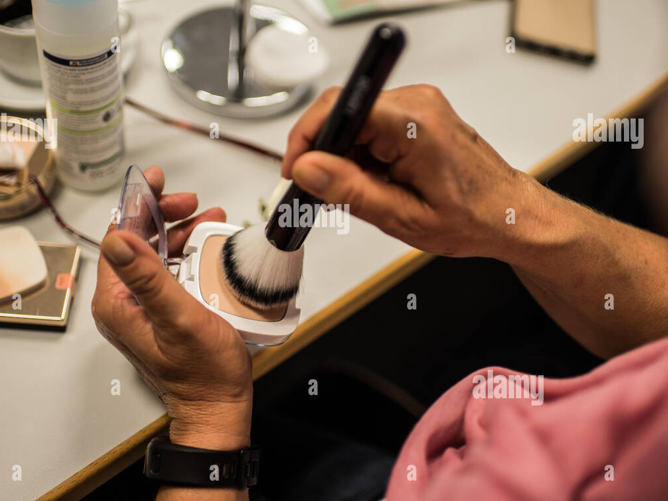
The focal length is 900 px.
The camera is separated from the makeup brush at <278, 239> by 50.1 cm.
